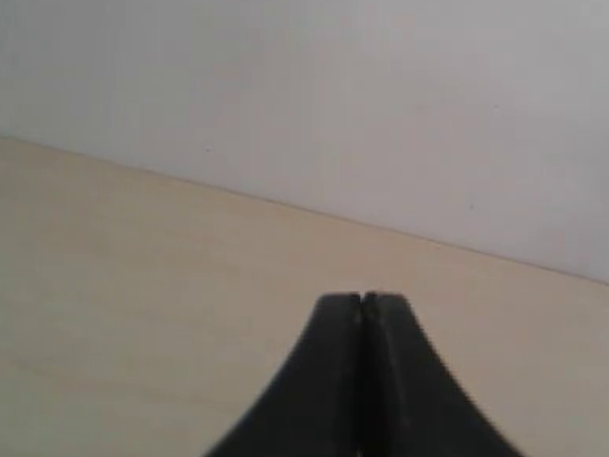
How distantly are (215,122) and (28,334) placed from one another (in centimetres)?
27.3

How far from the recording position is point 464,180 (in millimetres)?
714

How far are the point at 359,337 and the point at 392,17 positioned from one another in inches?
22.74

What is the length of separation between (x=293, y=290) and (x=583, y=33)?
1.098 ft

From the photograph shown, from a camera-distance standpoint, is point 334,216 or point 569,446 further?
point 334,216

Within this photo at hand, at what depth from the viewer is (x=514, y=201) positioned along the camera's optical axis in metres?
0.723

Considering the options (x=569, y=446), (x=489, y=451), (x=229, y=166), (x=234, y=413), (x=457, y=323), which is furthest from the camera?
(x=229, y=166)

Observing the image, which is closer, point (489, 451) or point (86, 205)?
point (489, 451)

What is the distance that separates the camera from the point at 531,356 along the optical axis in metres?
0.601

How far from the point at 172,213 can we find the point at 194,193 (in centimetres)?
4.7

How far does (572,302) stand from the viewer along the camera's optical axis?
0.702m

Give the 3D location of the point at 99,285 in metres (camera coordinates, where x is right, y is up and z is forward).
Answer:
(-0.137, -0.037, 0.538)

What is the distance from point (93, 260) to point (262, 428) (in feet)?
1.644

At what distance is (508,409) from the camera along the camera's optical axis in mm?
534

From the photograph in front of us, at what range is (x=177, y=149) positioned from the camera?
27.57 inches

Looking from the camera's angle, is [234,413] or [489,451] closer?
[489,451]

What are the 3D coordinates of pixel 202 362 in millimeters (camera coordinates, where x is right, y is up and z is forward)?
(-62, -81, 495)

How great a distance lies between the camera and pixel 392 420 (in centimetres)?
8.3

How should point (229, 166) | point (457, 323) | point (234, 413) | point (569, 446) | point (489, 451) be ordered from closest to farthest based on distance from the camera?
point (489, 451) → point (234, 413) → point (569, 446) → point (457, 323) → point (229, 166)

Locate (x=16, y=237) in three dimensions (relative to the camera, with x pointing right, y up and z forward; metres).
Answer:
(-0.200, -0.004, 0.563)

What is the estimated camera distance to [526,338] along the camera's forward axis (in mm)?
623

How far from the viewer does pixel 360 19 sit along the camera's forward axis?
643mm
